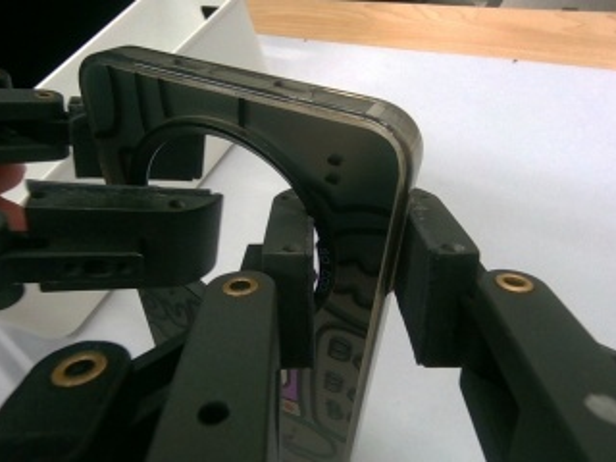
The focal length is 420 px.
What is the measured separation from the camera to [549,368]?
0.05 metres

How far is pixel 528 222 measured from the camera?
0.23 meters

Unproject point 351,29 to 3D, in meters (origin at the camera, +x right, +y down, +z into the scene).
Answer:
(0.046, -0.212, 0.439)

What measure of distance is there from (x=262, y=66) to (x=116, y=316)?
22.5 cm

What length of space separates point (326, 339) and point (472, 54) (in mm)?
344

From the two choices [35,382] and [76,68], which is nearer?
[35,382]

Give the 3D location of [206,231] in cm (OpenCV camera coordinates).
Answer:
(-2.1, 0.0, 8.8)

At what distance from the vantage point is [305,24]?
18.61 inches

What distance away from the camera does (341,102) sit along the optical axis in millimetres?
80

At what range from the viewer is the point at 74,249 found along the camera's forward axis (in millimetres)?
79

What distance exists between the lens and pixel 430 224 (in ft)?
0.28

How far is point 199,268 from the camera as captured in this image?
9.1cm

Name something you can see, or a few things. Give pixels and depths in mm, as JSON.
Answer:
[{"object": "case", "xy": [353, 162], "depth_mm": 81}]

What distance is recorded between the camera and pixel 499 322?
0.209 feet

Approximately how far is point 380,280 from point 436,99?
10.27 inches

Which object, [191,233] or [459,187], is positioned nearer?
[191,233]

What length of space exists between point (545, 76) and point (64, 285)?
0.33 metres

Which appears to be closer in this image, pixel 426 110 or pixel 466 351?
pixel 466 351
